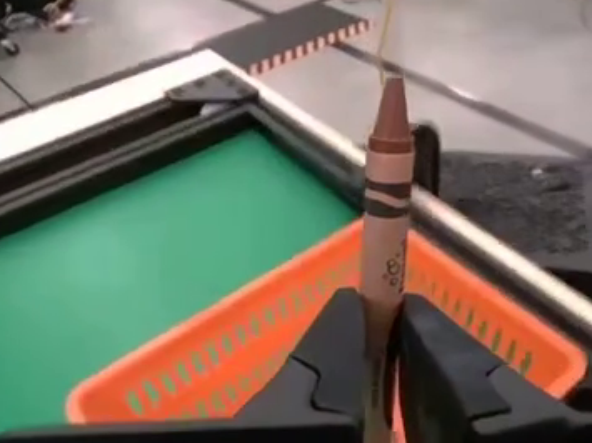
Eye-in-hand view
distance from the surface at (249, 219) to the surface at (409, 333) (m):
0.27
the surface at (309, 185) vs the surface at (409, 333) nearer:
surface at (409, 333)
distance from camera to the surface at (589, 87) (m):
1.98
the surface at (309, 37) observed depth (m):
2.45
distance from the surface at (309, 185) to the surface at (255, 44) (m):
2.24
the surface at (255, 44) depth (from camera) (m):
2.46
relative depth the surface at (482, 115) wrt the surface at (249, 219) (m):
1.56
